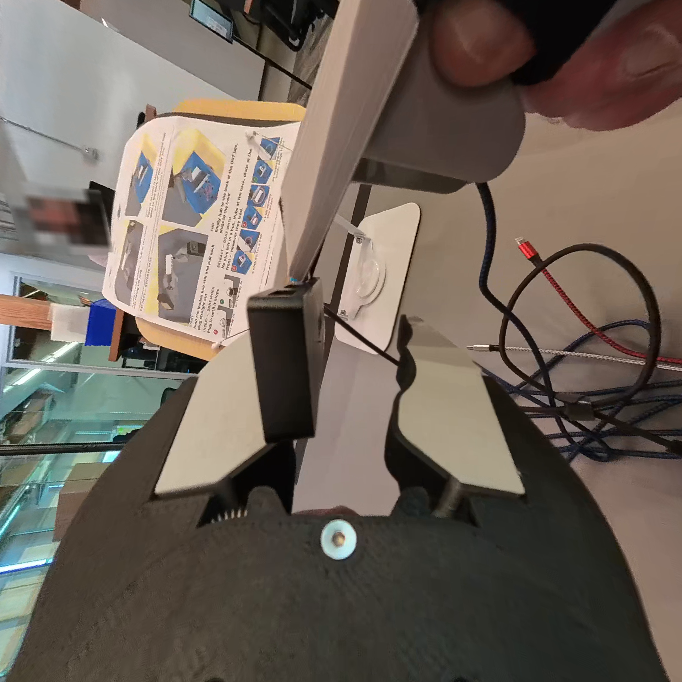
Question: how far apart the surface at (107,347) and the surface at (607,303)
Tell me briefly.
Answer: Measured point to point, the surface at (107,347) and the surface at (607,303) are 5.243 meters apart.

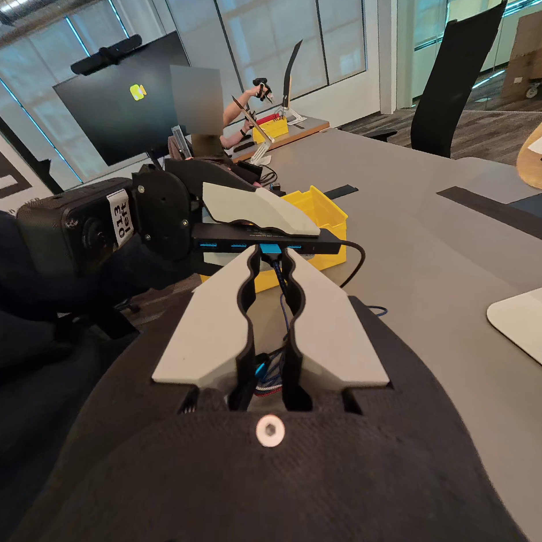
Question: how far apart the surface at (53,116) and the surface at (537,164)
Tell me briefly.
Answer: Measured point to point, the surface at (53,116) and the surface at (537,164) are 5.772 meters apart.

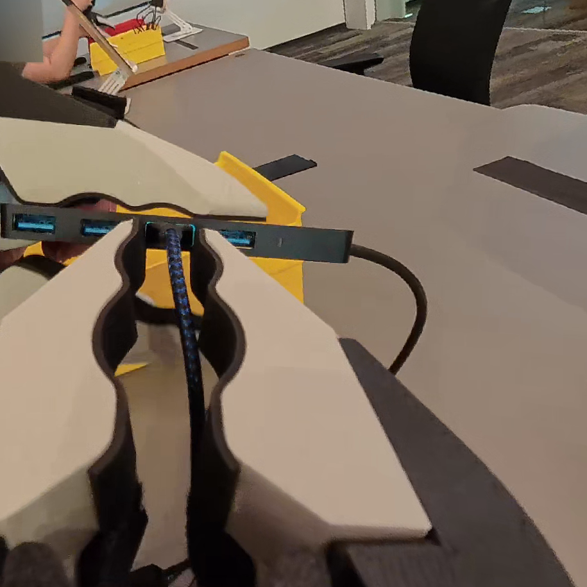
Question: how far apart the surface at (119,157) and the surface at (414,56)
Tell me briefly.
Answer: Measured point to point, the surface at (119,157) and the surface at (414,56) are 1.480 meters apart.

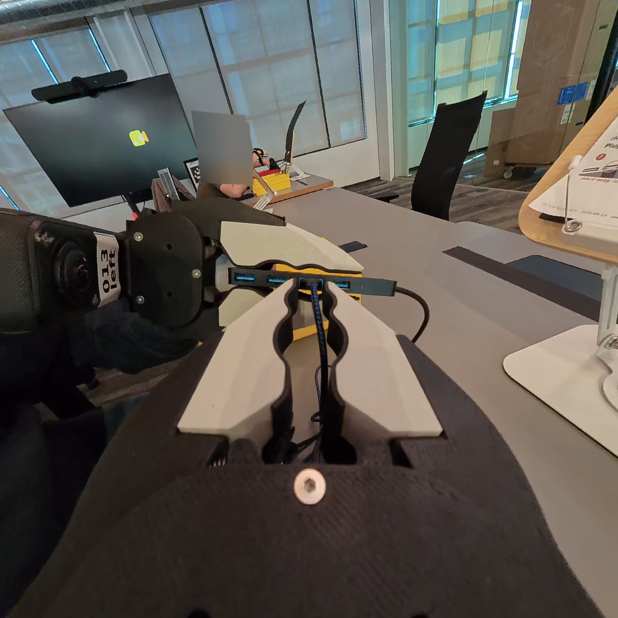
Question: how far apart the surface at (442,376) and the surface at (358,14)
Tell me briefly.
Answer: Measured point to point, the surface at (442,376) and the surface at (358,14) are 5.879 meters apart.

